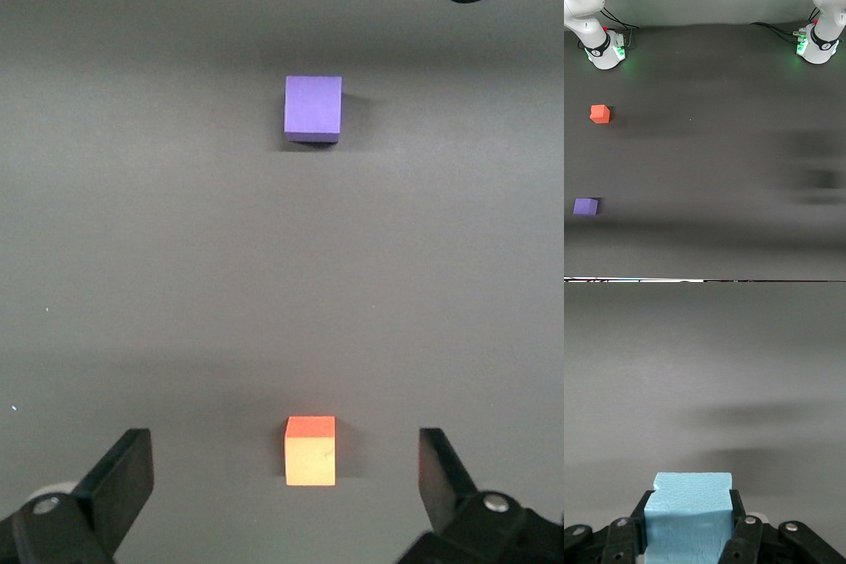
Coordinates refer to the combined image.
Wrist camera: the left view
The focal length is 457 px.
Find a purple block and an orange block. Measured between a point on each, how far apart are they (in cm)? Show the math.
Purple block: at (314, 108), depth ≈ 50.0 cm
Orange block: at (311, 451), depth ≈ 55.2 cm
Gap across the image ≈ 39.8 cm
Depth gap = 55.2 - 50.0 = 5.2 cm
Total distance = √(gap across the image² + depth gap²) = √(39.8² + 5.2²) = 40.1 cm
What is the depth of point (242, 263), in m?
0.582
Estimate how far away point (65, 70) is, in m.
0.561
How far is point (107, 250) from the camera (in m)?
0.588
